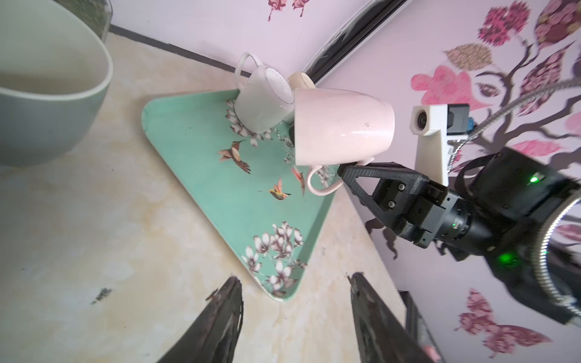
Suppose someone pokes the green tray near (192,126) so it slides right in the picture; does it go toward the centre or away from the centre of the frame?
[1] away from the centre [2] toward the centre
2
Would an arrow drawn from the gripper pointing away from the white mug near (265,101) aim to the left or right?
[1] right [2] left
1
